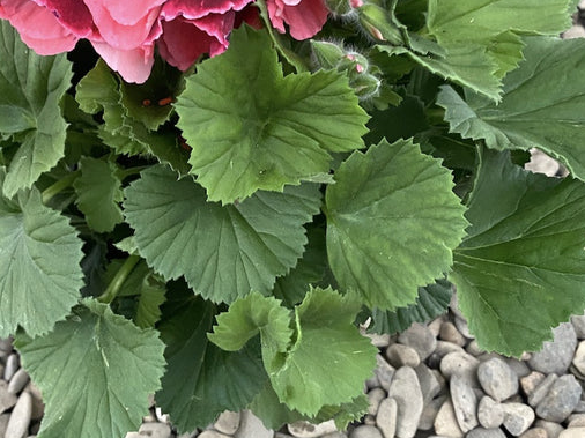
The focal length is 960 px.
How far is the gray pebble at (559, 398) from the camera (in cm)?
40.1
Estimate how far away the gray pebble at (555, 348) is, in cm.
41.4
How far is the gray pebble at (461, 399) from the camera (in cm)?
40.6
